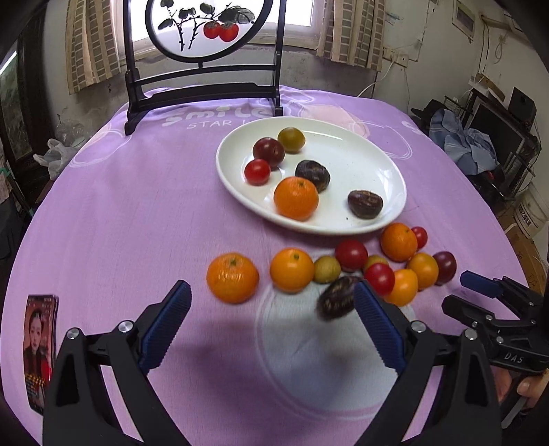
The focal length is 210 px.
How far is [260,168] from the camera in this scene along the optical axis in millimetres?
241

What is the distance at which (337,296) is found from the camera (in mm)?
158

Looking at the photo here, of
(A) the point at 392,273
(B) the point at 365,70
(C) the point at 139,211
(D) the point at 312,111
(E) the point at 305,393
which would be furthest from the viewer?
(B) the point at 365,70

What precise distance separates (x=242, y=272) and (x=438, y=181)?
1.303 ft

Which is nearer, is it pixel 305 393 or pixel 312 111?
pixel 305 393

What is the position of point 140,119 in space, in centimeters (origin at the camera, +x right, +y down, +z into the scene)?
(-32.7, -25.6, 39.8)

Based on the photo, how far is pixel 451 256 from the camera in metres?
0.175

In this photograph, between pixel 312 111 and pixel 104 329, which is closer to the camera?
pixel 104 329

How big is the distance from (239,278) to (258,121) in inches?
10.31

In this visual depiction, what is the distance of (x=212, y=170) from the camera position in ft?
0.914

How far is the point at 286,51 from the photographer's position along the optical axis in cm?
79.7

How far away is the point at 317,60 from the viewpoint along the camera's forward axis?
2.765 ft

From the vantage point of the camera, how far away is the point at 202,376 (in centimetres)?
12.6

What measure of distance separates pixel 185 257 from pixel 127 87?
44.1 centimetres

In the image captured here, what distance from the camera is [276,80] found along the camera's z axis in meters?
0.393

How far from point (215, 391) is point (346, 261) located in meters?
0.158

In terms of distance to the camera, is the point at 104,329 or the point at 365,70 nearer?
the point at 104,329

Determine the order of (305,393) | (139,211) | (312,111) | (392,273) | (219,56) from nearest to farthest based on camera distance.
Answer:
(305,393) < (392,273) < (139,211) < (219,56) < (312,111)

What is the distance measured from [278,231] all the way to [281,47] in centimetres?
40.4

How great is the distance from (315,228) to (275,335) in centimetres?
9.7

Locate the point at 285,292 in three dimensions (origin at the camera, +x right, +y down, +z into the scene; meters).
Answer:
(0.010, 0.062, 0.181)

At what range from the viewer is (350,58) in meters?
0.686

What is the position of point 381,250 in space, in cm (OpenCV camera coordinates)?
(12.1, 3.0, 21.6)
